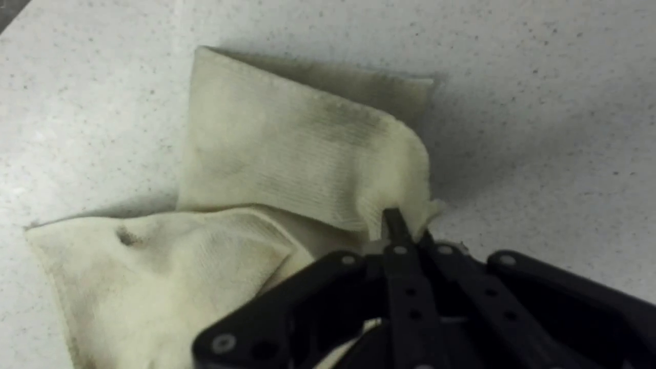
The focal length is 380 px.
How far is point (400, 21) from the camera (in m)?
0.196
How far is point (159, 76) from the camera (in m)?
0.201
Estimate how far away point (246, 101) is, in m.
0.198
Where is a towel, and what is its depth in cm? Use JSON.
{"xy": [306, 157], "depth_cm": 20.2}
